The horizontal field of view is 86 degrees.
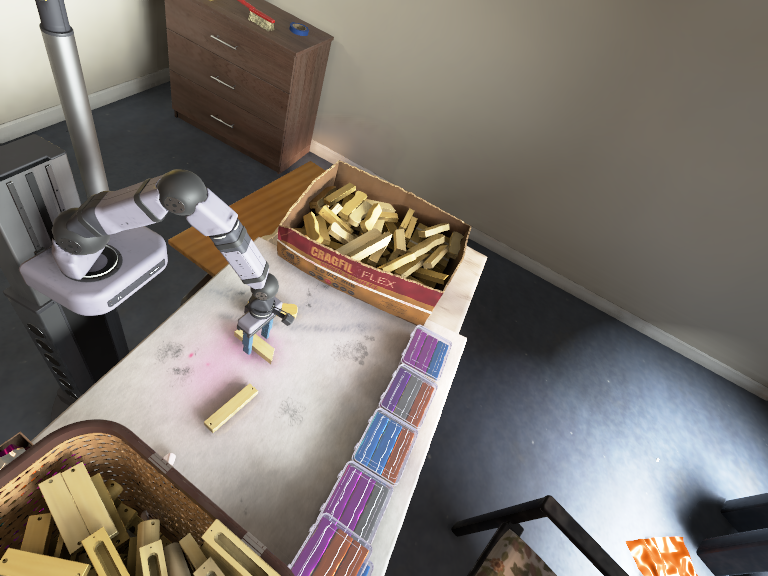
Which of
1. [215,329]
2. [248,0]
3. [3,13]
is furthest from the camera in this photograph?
[248,0]

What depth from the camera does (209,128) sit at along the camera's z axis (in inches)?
114.05

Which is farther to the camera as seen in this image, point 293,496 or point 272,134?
point 272,134

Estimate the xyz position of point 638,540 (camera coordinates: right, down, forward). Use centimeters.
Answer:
(124.4, 123.4, 202.7)

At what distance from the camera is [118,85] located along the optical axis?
2852 millimetres

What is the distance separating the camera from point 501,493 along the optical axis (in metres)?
1.97

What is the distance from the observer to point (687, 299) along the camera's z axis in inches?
110.39

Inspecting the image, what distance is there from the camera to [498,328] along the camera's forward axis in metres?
2.65

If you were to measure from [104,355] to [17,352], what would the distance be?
0.57 metres

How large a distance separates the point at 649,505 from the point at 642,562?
313 millimetres

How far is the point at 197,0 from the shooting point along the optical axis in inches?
91.84

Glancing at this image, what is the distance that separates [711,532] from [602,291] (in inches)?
59.77

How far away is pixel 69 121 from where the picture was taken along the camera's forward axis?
3.000 feet

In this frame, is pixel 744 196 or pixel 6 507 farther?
pixel 744 196

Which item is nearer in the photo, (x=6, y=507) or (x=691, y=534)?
(x=6, y=507)

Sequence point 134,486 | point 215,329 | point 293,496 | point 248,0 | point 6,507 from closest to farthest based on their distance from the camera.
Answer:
point 6,507
point 134,486
point 293,496
point 215,329
point 248,0

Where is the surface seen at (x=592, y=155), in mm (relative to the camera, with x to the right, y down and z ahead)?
(1244, -791, 2475)

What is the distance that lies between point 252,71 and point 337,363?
2031 mm

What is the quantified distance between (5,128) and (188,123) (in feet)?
3.33

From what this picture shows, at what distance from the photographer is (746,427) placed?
2.79 m

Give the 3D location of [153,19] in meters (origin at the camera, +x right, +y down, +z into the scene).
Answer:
(-1.584, -1.845, 2.850)

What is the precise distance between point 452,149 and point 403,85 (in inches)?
20.21

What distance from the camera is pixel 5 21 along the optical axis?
6.858 ft
